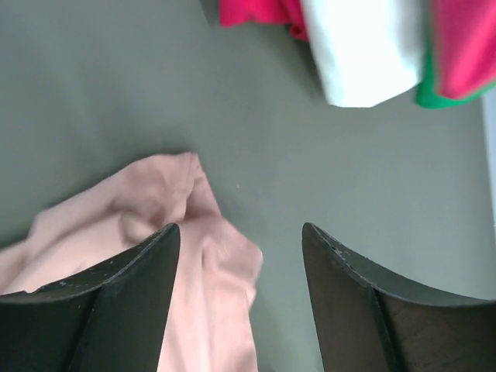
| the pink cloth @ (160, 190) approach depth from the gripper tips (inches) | 1.8 |
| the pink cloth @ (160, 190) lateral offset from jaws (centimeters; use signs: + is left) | 5.3 |
